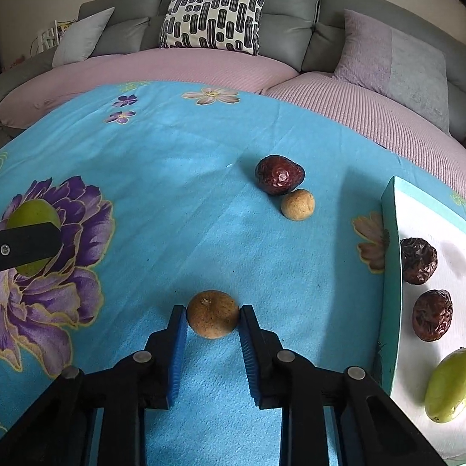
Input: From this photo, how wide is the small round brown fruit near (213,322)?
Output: Probably around 2.5 centimeters.
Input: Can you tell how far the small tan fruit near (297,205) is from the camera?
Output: Roughly 15.8 centimeters.
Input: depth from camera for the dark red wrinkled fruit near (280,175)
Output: 16.7 centimeters.
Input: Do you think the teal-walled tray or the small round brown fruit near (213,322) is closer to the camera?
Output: The small round brown fruit is closer to the camera.
